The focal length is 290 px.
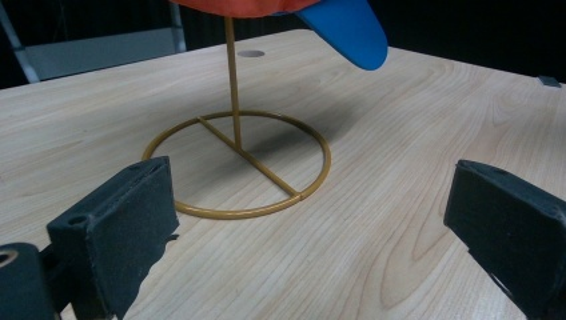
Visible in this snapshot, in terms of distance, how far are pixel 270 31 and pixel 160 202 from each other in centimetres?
162.9

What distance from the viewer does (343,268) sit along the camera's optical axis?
0.537 ft

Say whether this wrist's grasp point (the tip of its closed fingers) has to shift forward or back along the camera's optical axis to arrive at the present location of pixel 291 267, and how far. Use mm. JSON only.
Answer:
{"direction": "forward", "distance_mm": 50}

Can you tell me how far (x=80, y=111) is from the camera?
1.039 feet

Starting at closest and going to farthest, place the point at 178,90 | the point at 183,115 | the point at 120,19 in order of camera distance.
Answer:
1. the point at 183,115
2. the point at 178,90
3. the point at 120,19

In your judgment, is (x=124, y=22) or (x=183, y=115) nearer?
(x=183, y=115)

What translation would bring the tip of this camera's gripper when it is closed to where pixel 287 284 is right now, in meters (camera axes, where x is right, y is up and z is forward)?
(-0.007, -0.059, 0.042)

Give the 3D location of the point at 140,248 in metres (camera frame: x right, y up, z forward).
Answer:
(-0.036, -0.022, 0.073)

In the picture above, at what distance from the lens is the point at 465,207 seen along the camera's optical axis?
80 mm

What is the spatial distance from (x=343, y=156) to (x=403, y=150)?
0.06 m

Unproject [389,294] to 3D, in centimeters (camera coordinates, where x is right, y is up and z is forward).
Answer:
(5.6, -7.1, 15.2)

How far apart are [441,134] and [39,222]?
0.35 m

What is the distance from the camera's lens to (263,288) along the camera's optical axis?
0.502ft

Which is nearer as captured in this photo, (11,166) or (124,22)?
(11,166)

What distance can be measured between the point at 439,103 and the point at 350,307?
31.0 cm

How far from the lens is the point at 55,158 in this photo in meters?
0.24

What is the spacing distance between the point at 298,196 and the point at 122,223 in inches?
5.90

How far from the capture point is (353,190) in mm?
220

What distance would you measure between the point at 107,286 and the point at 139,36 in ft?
6.07

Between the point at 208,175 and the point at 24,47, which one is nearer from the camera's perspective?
the point at 208,175

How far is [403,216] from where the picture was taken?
0.653 ft

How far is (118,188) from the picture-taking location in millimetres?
69

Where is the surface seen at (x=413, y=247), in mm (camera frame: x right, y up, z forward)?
(80, -54, 177)

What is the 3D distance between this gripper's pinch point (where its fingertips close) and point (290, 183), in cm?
11.1

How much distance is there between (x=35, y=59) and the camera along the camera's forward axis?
131.3cm

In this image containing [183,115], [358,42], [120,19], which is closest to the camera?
[358,42]

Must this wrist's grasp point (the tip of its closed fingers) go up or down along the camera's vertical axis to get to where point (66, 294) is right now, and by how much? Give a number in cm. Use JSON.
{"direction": "down", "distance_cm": 1.9}
